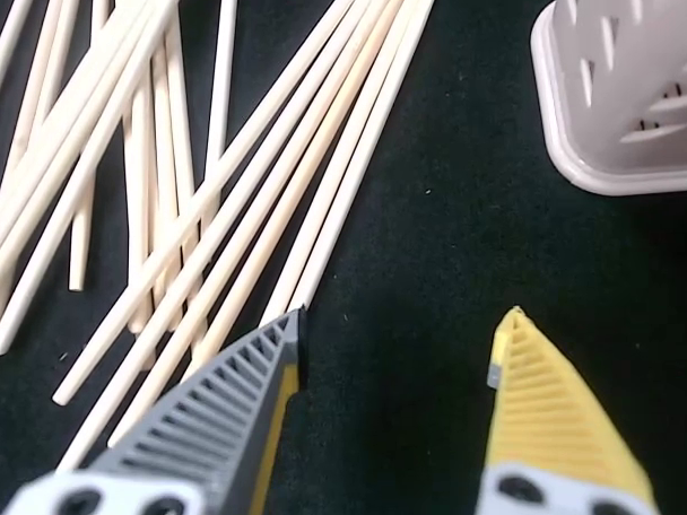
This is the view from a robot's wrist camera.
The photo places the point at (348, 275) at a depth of 6.3 inches.
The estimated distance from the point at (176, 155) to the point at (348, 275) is 2.8 inches.
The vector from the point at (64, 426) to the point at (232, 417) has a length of 3.8 inches.
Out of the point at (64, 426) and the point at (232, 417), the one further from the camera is the point at (64, 426).
